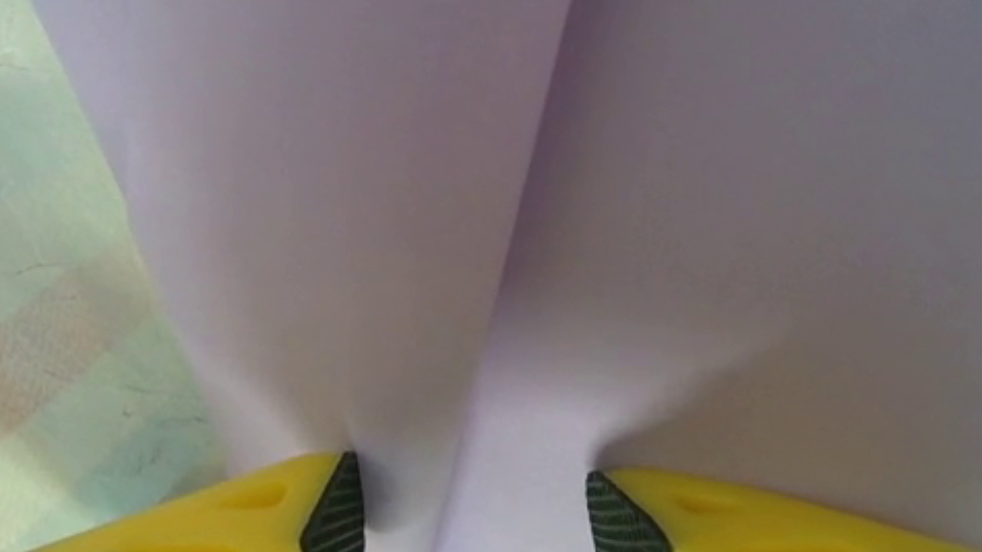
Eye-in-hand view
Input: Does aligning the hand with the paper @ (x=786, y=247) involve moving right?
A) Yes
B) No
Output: A
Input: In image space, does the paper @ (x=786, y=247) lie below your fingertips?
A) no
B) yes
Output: A
